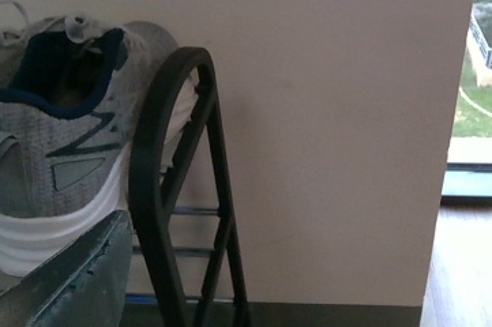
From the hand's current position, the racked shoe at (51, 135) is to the left.
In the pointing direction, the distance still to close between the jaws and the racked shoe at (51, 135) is 0.143 meters.
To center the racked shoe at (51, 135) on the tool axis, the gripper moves 0.135 meters to the left and 0.072 meters down.
